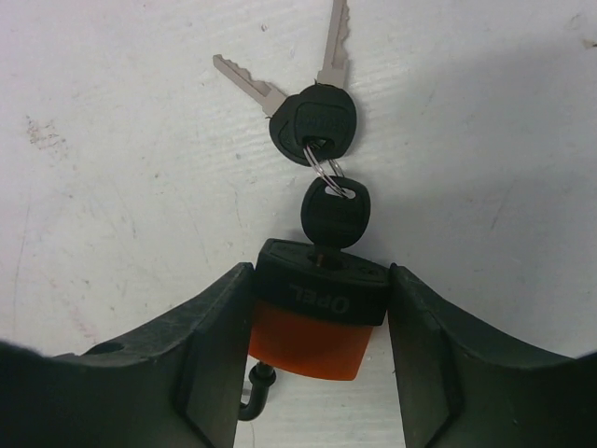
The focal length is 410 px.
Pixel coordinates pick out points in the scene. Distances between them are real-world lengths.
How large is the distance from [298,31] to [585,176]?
106mm

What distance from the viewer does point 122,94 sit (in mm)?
163

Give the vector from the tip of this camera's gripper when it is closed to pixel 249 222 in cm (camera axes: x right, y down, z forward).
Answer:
(-2.7, -1.9, 1.1)

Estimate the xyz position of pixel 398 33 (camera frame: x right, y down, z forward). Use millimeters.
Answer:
(33, -62, 129)

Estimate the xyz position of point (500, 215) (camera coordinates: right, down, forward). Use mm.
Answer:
(69, -3, 133)

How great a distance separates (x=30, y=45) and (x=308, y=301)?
0.15 m

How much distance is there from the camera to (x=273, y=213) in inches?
6.15

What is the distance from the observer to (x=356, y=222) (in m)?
0.14

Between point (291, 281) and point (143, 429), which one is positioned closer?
point (143, 429)

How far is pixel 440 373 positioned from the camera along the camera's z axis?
0.08 metres

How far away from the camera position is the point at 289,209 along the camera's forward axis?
15.4 cm

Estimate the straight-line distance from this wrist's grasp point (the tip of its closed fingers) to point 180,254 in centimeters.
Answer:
6.2

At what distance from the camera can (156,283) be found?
0.589ft

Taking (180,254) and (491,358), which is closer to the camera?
(491,358)

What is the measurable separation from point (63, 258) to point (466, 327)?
0.582 ft

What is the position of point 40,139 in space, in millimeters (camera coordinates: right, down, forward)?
(-109, -36, 179)

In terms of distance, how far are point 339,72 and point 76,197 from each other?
0.12 meters

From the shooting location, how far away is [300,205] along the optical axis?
152 mm

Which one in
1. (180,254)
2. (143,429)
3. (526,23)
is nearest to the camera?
(143,429)

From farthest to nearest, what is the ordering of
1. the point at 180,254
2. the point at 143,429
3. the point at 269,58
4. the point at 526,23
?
the point at 180,254 > the point at 269,58 > the point at 526,23 > the point at 143,429

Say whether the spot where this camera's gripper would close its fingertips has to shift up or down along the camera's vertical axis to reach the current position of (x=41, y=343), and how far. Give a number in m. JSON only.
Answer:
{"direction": "down", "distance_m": 0.041}

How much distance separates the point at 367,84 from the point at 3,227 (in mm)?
178

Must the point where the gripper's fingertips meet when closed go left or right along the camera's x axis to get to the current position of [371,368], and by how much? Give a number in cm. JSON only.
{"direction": "right", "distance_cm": 2.1}

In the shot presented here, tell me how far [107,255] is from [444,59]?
0.16 m

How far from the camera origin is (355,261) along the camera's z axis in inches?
5.70

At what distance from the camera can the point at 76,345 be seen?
0.661 feet

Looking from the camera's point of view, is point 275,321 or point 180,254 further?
point 180,254
